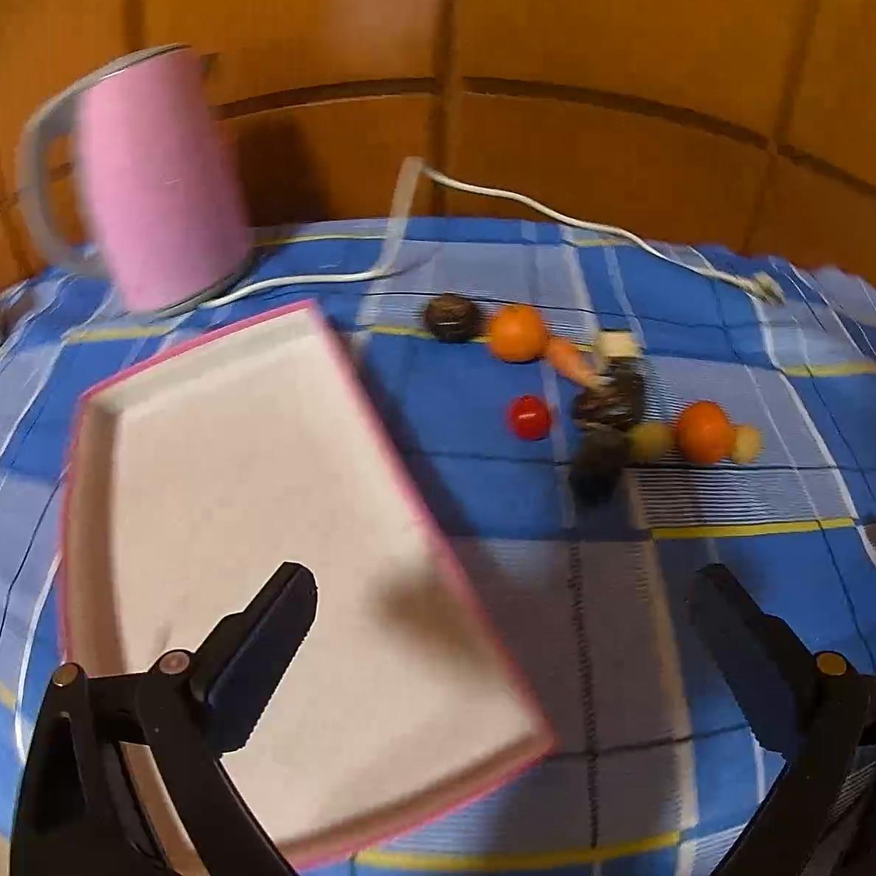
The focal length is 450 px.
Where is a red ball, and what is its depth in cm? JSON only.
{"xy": [529, 415], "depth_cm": 25.3}
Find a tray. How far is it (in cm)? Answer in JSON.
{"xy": [239, 452], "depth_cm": 23.0}
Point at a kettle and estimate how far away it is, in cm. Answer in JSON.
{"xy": [161, 207], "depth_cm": 25.0}
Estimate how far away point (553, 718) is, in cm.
15.9
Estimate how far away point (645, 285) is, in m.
0.394
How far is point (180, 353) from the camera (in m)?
0.249
